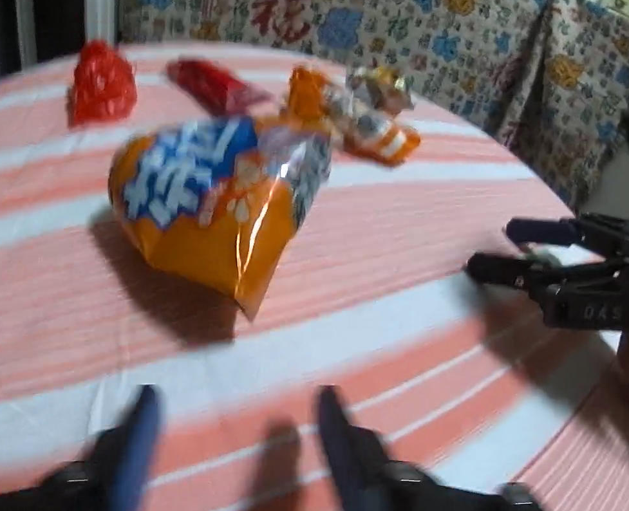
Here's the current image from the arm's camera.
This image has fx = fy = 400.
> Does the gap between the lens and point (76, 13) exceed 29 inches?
No.
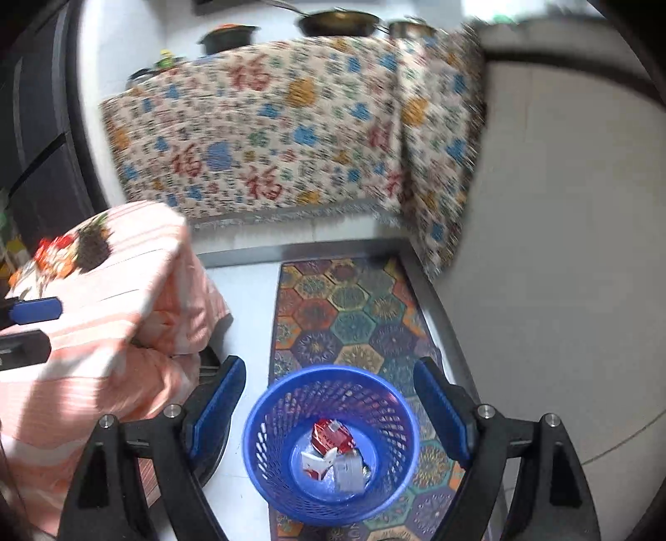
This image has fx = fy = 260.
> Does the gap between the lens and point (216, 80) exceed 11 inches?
Yes.
